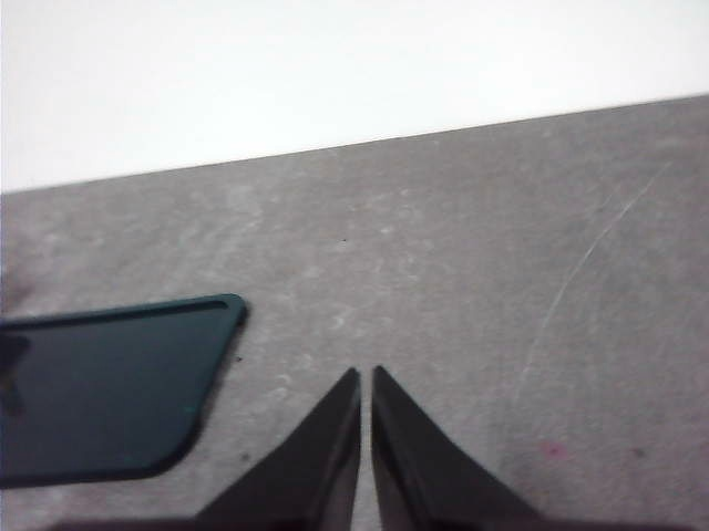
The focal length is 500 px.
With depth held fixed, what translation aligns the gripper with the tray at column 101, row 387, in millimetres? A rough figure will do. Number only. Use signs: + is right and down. -177, 128
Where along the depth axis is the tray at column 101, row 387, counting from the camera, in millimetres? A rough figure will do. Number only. 338
